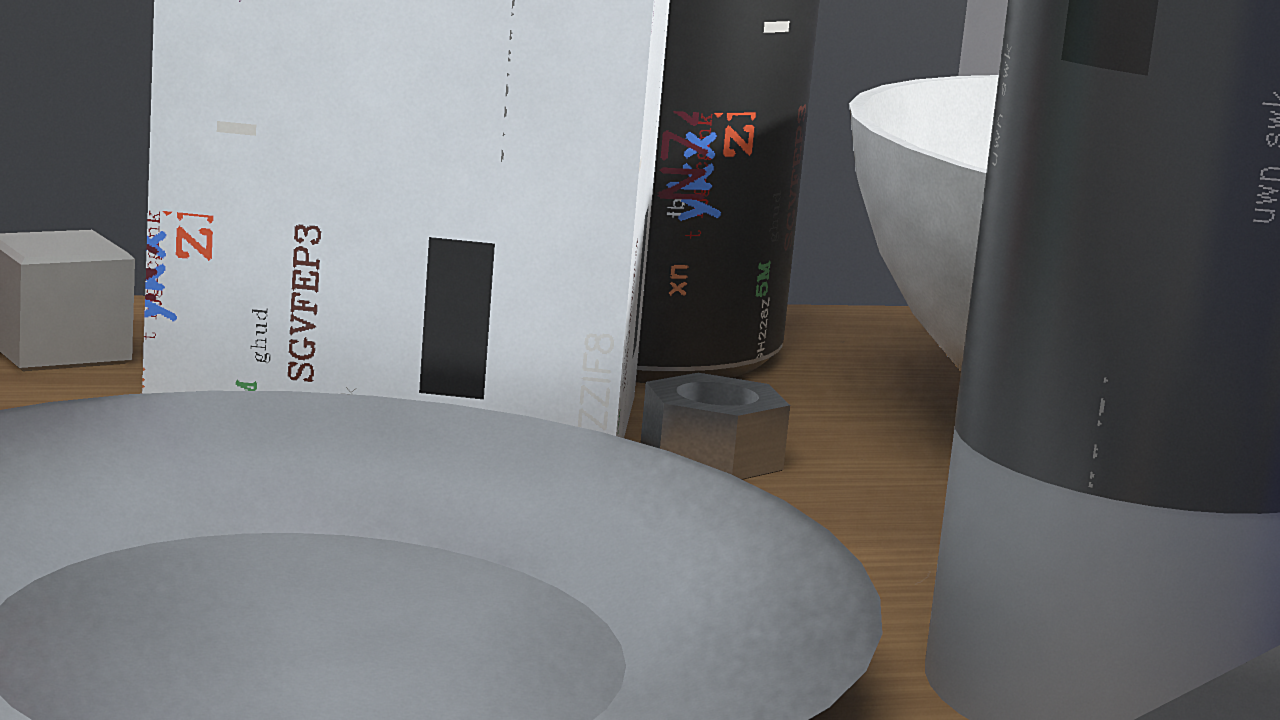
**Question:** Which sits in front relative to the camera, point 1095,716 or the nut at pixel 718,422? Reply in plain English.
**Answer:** Of point 1095,716 and the nut at pixel 718,422, the lower depth value goes to point 1095,716.

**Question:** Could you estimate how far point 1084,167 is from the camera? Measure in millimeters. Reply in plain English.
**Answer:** Along the camera's viewing axis, point 1084,167 is 318 millimeters out.

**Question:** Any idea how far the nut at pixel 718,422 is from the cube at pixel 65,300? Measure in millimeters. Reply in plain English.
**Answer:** The actual distance between the nut at pixel 718,422 and the cube at pixel 65,300 is close to 140 millimeters.

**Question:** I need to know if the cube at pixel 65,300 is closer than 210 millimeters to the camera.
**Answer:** nope

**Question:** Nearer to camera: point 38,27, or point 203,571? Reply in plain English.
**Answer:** The nearer to the camera, of point 38,27 and point 203,571, is point 203,571.

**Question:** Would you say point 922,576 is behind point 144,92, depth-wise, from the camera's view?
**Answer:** nope

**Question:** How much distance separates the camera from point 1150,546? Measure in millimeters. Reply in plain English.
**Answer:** The camera's distance to point 1150,546 comes out to 324 millimeters.

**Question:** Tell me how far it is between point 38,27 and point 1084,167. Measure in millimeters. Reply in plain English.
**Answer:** The distance from point 38,27 to point 1084,167 is 546 millimeters.

